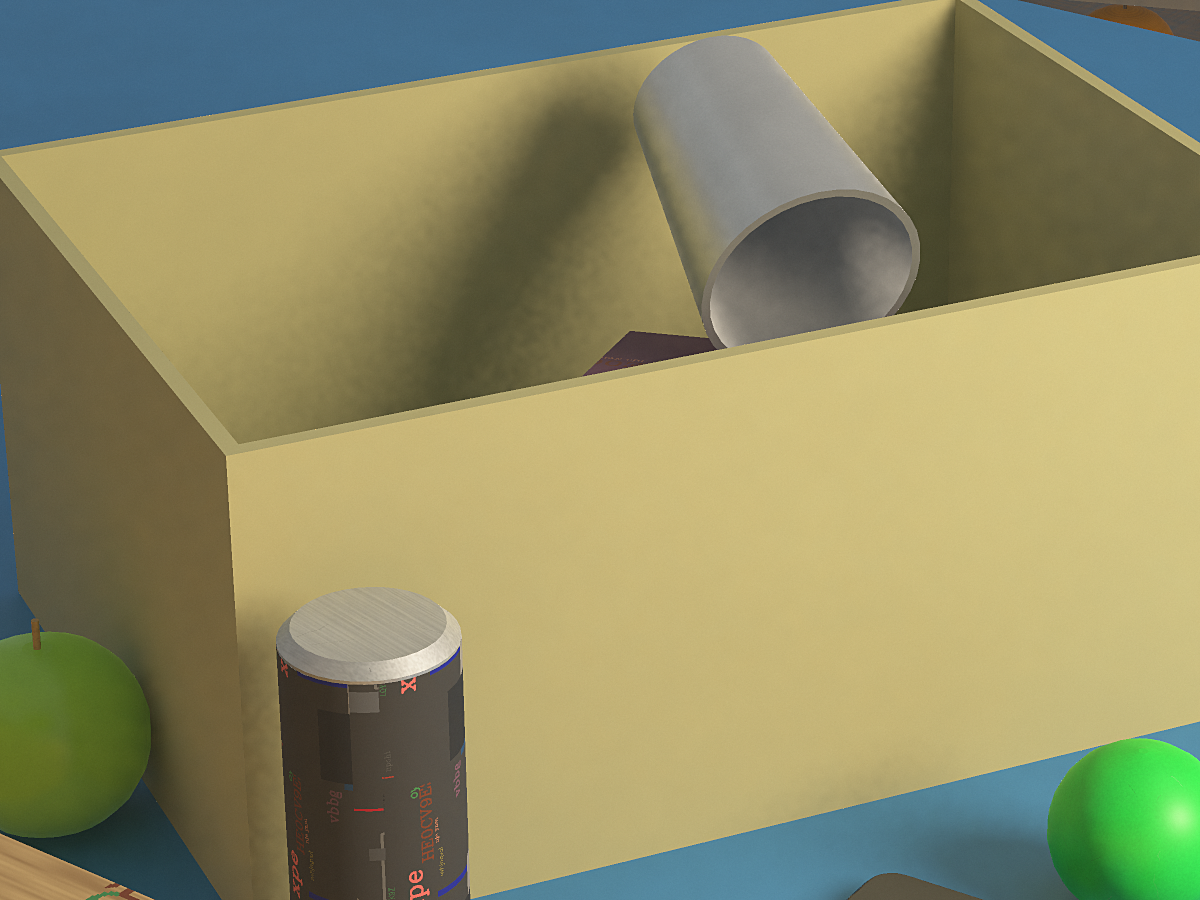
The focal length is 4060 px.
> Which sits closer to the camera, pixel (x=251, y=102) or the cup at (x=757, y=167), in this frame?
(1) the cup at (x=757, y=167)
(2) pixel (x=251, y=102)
(1)
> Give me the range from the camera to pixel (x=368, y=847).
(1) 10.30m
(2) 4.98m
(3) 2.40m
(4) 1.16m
(4)
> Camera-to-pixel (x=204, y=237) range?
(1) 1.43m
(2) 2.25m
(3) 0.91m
(1)
